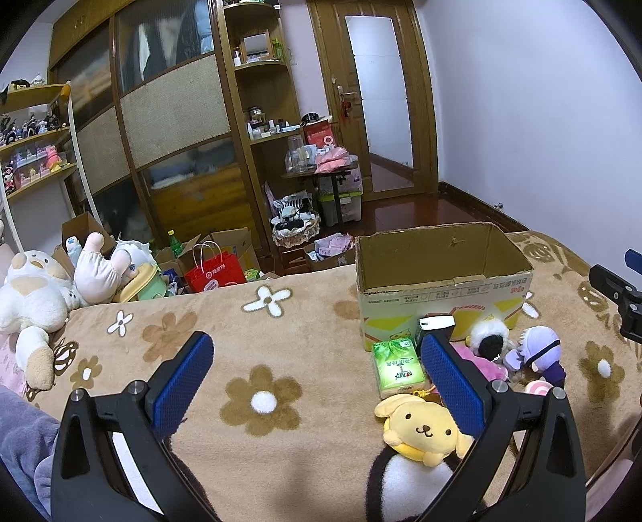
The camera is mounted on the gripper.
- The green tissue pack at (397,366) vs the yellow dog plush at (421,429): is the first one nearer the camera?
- no
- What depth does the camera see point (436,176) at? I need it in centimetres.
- roughly 198 cm
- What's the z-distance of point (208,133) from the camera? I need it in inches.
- roughly 43 in
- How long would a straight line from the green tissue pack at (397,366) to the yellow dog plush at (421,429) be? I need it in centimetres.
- roughly 9 cm
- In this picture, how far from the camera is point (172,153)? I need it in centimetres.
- roughly 110 cm
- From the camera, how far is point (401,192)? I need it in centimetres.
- roughly 206 cm
